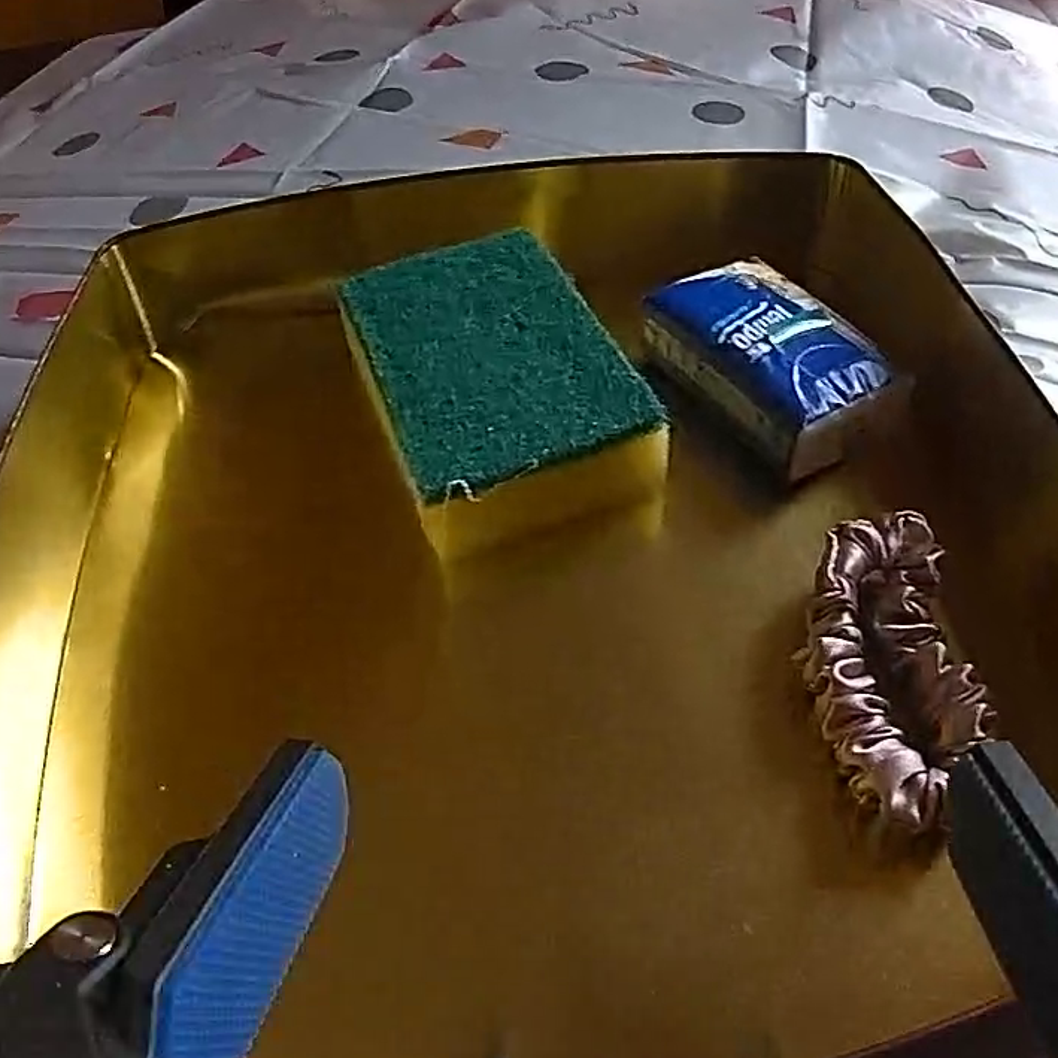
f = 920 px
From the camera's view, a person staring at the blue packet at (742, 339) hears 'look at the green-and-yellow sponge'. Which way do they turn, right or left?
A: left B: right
A
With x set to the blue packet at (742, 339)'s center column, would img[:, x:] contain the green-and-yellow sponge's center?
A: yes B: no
B
